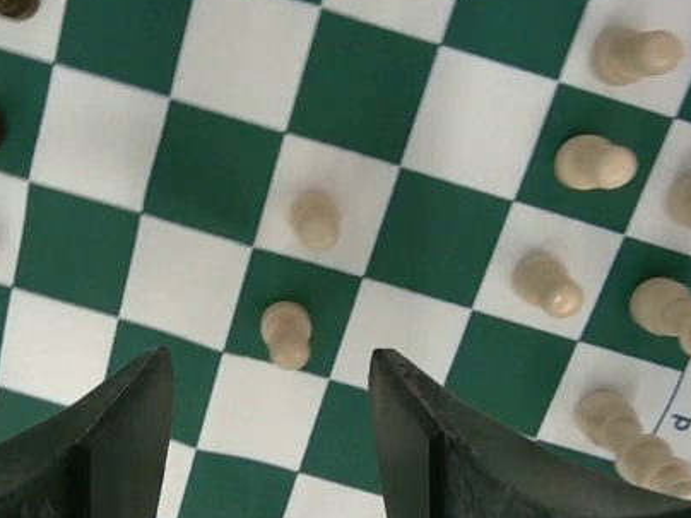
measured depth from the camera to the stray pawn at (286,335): 7.9in
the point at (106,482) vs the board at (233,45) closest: the point at (106,482)
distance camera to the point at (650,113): 8.3in
